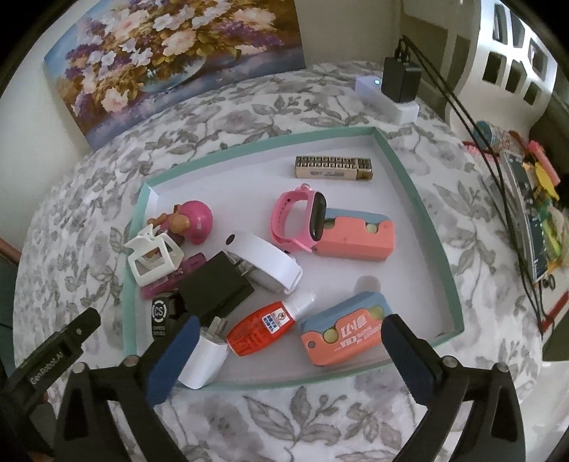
1. I need to know which of the spot at x=464, y=246 and the spot at x=392, y=333 is farther from the camera.
The spot at x=464, y=246.
2. Say whether the spot at x=274, y=354 is located less than 20 cm from the camera that shot this.
Yep.
3. The spot at x=253, y=252 and the spot at x=455, y=208: which one is nearer to the camera?
The spot at x=253, y=252.
4. In the actual world, the spot at x=392, y=333 is how far from the spot at x=464, y=246?
16.9 cm.
5. Is the camera closer to the spot at x=144, y=250 than to the spot at x=106, y=249?
Yep.
6. What's the distance between the spot at x=144, y=250 and the spot at x=106, y=249?
14.1 cm.
